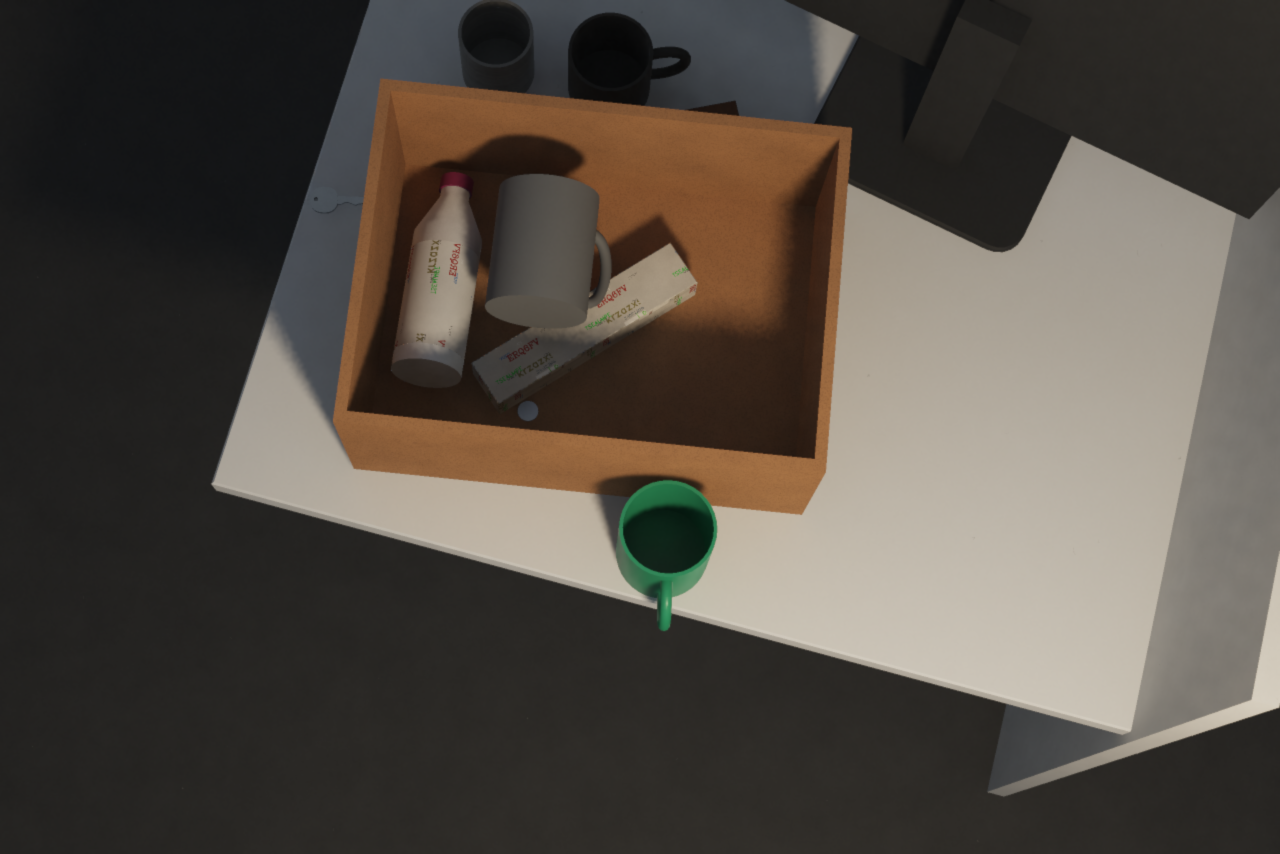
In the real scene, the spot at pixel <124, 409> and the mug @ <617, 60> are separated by 0.86 m, point to point.
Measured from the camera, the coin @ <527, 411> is 1.81 m away.
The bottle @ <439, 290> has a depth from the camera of 1.76 m.
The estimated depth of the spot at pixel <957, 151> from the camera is 1.84 m.
